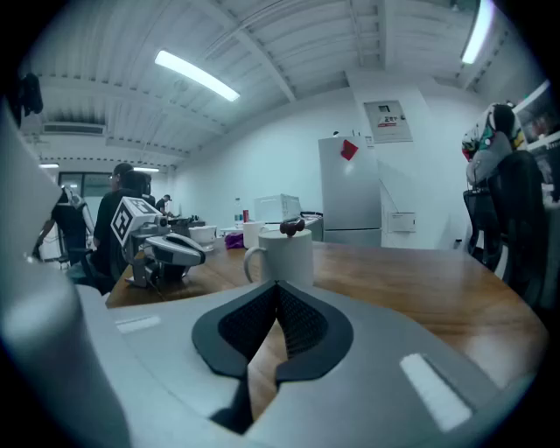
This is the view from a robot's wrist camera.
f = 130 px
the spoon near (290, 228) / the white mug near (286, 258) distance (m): 0.04
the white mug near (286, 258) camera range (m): 0.16
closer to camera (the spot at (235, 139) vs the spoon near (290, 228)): spoon near (290, 228)
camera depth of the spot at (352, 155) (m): 0.93
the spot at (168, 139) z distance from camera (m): 2.52
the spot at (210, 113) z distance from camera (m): 1.98
